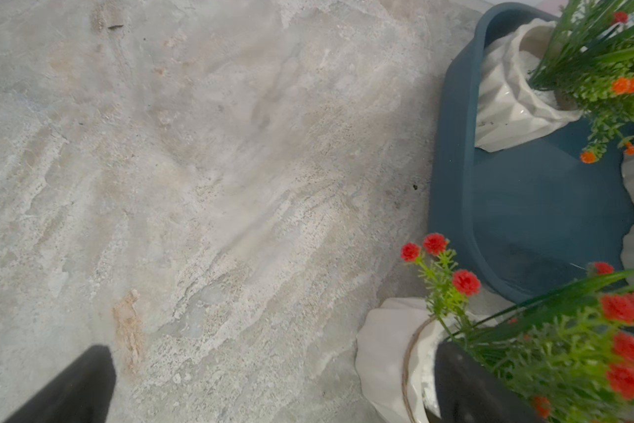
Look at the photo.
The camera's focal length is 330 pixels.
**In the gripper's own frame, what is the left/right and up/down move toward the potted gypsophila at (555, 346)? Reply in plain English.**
Move the gripper 0.114 meters right and 0.032 meters down.

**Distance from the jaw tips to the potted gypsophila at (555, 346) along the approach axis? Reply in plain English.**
About 0.027 meters along the axis.

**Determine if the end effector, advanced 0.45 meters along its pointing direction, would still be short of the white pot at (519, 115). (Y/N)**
N

